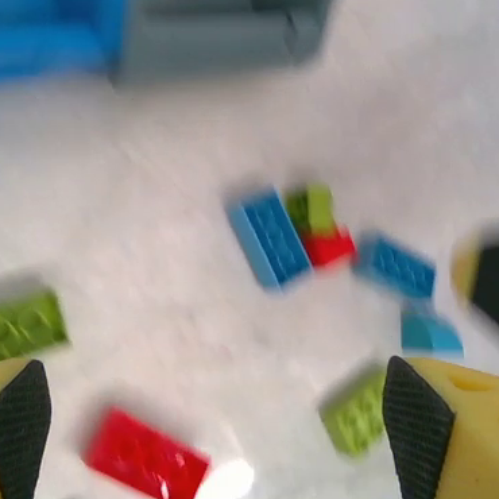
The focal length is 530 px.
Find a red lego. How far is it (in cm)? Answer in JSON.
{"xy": [128, 451], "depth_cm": 28.2}
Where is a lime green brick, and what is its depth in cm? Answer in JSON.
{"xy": [20, 327], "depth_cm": 27.2}
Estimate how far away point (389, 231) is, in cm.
43.1
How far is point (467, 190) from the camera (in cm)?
48.7
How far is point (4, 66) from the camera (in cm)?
28.8
